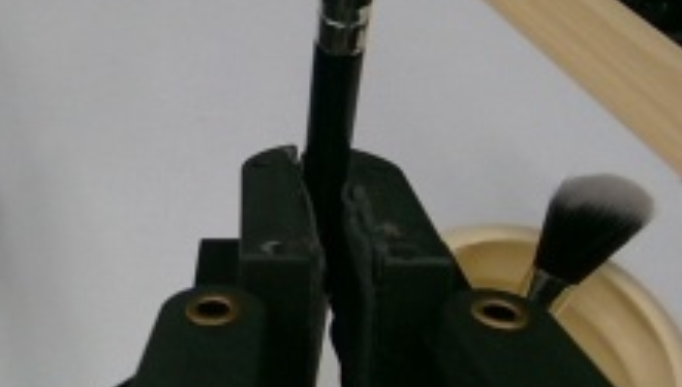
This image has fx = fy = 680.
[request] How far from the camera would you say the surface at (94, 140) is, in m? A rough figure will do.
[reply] 0.37 metres
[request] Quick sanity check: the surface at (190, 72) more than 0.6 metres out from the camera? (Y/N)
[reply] N
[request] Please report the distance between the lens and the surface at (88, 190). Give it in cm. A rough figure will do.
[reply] 35 centimetres
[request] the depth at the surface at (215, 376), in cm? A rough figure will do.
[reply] 6 centimetres
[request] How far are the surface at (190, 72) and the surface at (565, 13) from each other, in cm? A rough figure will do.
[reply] 26 centimetres
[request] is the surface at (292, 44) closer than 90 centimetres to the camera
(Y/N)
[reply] Y
